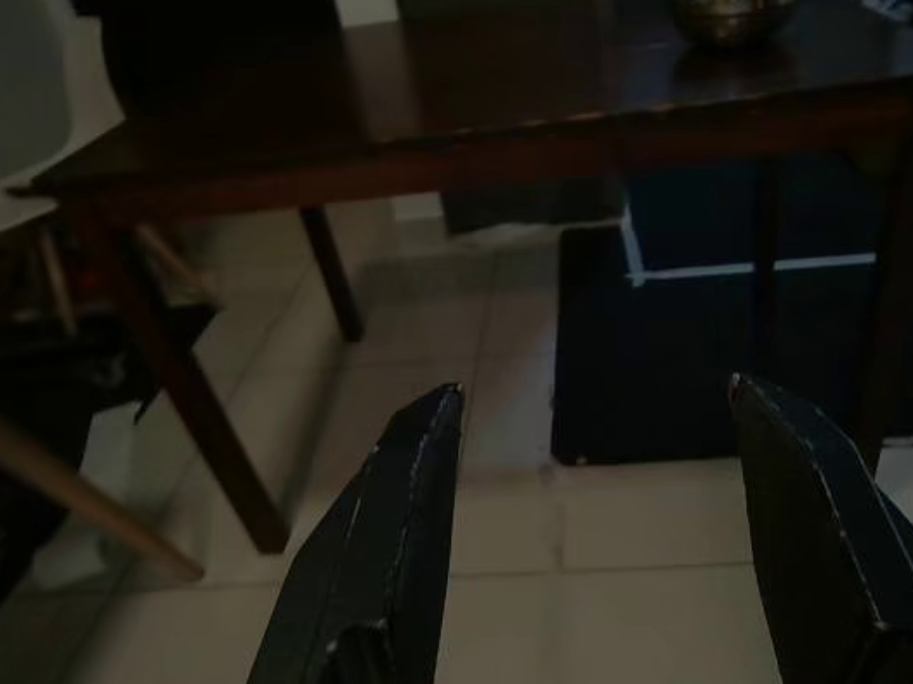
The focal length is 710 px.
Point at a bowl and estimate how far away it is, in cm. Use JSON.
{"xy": [729, 6], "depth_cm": 74.2}
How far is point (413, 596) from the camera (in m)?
0.076
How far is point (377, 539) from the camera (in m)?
0.076
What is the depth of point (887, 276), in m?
0.791
